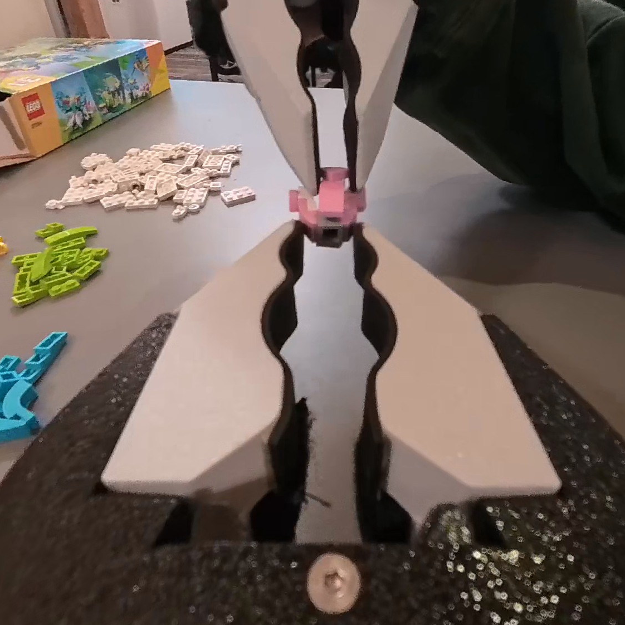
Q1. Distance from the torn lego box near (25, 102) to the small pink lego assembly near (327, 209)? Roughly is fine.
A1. Around 0.41 m.

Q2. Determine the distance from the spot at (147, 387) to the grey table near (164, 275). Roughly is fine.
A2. Around 0.22 m.

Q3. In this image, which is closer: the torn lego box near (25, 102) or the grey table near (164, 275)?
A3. The grey table.

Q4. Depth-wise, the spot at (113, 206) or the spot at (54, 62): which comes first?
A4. The spot at (113, 206).

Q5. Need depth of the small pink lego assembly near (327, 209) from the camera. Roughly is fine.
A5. Around 0.14 m.

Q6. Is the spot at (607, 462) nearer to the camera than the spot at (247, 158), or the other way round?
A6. The spot at (607, 462).

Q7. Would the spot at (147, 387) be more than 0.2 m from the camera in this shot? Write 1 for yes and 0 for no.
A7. 0

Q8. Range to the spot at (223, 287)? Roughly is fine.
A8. Around 0.10 m.

